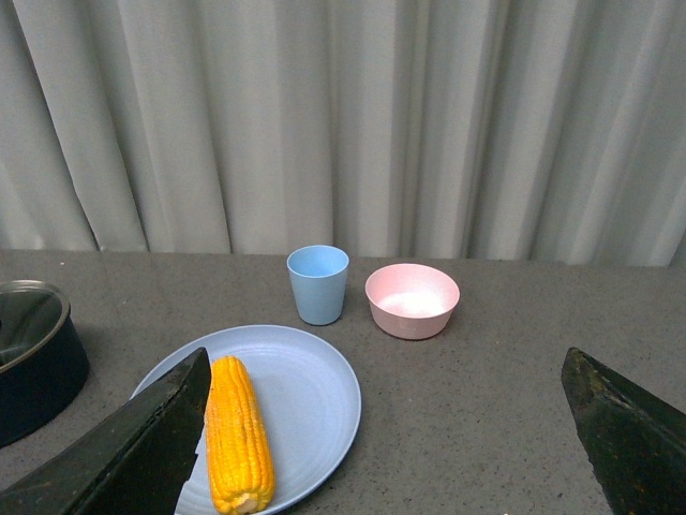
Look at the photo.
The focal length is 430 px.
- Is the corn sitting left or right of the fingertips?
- Left.
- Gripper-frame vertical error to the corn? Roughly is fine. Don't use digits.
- Down: two hundred thirty-one millimetres.
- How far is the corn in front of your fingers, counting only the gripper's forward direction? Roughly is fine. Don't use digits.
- One hundred thirty-eight millimetres.
